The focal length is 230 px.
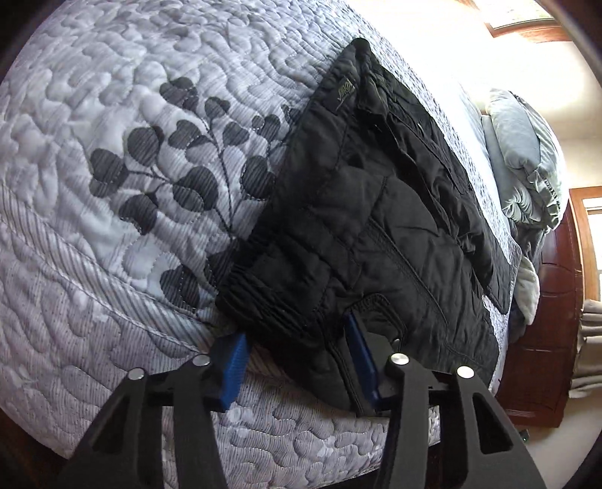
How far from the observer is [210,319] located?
0.370ft

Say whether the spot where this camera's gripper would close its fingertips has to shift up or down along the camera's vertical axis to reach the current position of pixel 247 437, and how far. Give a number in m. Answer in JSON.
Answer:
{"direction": "down", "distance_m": 0.086}

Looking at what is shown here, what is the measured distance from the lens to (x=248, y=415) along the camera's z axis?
117 millimetres

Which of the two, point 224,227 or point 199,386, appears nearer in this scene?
point 199,386

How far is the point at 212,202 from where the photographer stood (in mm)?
112

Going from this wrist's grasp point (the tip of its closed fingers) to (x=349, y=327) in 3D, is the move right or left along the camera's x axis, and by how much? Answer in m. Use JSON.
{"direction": "right", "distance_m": 0.024}

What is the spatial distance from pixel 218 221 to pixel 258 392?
105mm

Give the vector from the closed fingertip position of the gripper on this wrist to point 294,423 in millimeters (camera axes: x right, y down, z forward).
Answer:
(-4, 87, 4)

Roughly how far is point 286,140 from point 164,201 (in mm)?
85

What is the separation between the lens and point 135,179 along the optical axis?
9.0cm

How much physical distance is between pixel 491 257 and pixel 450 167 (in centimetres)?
18.7

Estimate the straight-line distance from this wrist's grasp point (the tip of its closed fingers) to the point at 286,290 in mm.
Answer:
25

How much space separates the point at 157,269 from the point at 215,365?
58mm

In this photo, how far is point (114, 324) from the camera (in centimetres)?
8.3

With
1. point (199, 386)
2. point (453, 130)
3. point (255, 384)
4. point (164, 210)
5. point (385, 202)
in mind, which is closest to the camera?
point (199, 386)

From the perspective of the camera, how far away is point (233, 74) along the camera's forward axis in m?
0.119

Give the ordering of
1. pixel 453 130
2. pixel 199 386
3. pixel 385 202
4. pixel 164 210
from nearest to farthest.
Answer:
pixel 199 386, pixel 164 210, pixel 385 202, pixel 453 130

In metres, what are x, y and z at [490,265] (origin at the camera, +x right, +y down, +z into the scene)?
(0.358, 0.020, 0.326)

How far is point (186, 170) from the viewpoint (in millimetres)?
104

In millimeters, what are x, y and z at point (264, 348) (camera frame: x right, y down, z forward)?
(-21, 54, 126)

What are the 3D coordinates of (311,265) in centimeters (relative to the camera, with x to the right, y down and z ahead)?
(0.5, 0.5, 11.7)

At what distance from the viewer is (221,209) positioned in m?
0.115

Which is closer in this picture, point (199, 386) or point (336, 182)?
point (199, 386)

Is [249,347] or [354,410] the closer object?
[249,347]

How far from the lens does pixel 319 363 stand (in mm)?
120

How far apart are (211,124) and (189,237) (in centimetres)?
6.7

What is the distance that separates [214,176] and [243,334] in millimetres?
82
